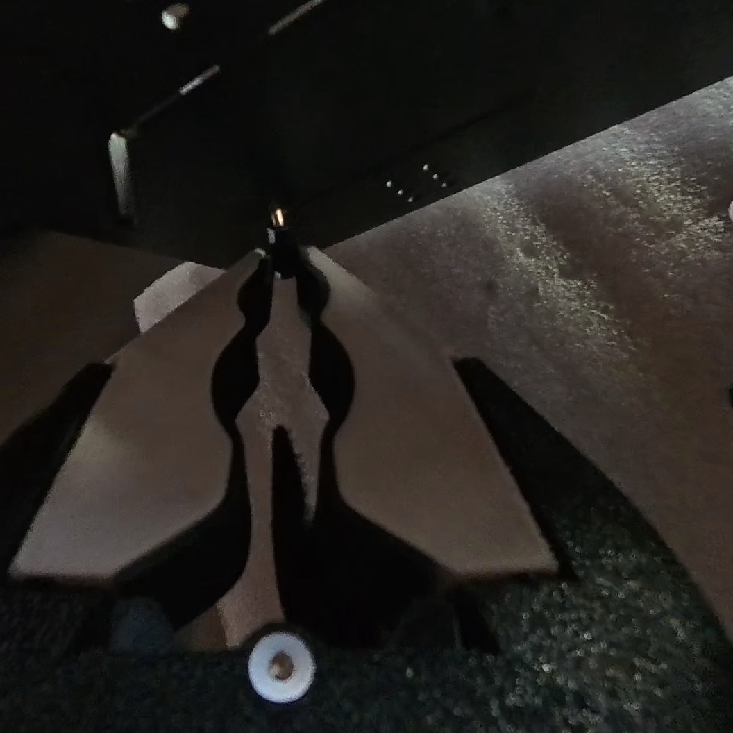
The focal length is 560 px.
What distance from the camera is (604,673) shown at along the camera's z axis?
62 mm

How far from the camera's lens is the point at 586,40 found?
10.2cm

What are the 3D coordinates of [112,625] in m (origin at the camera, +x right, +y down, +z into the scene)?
(-0.027, 0.027, 0.058)

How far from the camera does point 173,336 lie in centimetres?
9.7

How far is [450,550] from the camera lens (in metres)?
0.07

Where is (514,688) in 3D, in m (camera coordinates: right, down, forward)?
(0.012, 0.028, 0.056)

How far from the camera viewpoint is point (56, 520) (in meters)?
0.07

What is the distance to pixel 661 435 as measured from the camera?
0.13 meters

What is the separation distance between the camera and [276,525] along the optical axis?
0.536ft

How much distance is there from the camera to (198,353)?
0.09 meters

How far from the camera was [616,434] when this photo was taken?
137 mm
